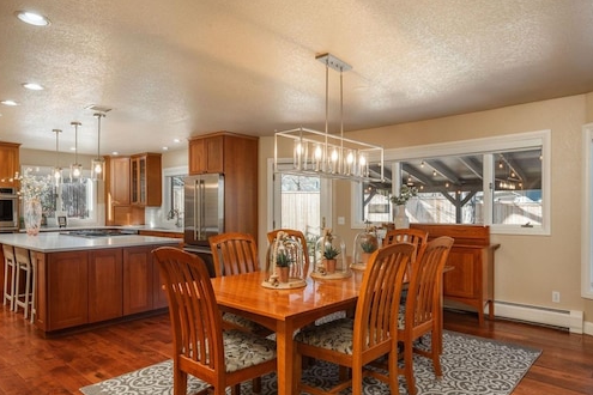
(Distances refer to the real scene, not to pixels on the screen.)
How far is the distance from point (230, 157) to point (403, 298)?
12.0 ft

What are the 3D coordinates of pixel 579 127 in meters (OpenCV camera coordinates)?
(2.86, -0.71, 3.84)

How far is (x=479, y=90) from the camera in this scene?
373 cm

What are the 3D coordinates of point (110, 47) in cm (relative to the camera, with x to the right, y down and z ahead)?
(-133, -108, 290)

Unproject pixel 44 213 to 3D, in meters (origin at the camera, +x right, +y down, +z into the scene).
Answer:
(-5.08, 0.34, 8.08)

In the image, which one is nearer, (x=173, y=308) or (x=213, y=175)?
(x=173, y=308)

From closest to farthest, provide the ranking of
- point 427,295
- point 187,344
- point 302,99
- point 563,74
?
point 187,344 → point 427,295 → point 563,74 → point 302,99

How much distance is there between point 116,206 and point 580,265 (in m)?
8.39

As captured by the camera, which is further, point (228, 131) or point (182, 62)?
point (228, 131)

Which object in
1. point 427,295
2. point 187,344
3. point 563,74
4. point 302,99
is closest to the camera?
point 187,344

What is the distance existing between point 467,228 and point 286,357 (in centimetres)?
319

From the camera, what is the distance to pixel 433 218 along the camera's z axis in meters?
5.04

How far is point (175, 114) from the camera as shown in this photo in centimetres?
492

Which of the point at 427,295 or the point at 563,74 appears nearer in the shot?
the point at 427,295

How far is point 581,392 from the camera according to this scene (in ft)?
8.25

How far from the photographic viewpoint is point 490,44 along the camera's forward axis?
272 cm

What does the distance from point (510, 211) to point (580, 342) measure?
5.00ft

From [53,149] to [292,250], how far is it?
716 centimetres

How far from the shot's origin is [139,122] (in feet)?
17.6

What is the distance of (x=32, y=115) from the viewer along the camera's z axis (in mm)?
5011

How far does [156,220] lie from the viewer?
8.38 meters

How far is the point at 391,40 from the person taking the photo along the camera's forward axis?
2680 mm

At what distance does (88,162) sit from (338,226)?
19.6 ft
